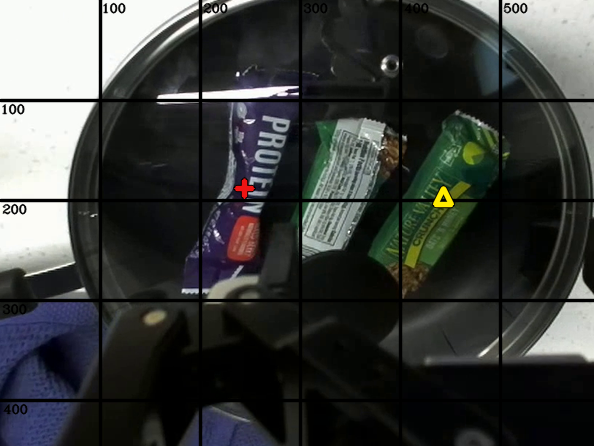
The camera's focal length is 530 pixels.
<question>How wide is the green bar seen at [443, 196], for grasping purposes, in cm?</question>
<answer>About 4.0 cm, judging by the image.</answer>
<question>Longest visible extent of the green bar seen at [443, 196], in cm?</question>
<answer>Estimated 10.4 cm.</answer>
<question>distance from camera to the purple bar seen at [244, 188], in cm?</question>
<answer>Looks like 30.7 cm.</answer>
